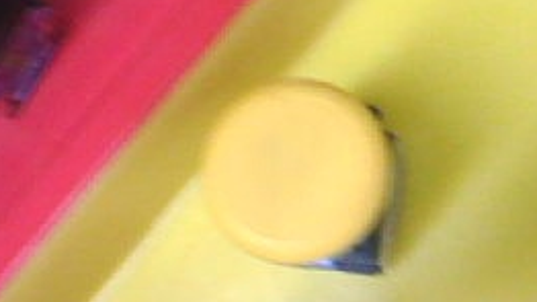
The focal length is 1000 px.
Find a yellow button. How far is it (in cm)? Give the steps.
Location: (296, 161)
Edge pixels: (203, 171), (390, 171)
Apparent span = 390 − 203 = 187 px
Actual span ≈ 3.7 cm
Distance from the camera = focal length × actual span ÷ apparent span = 1000 × 3.7 ÷ 187 = 19.8 cm
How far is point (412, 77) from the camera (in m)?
0.268
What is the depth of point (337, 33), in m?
0.275
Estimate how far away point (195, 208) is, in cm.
27.4
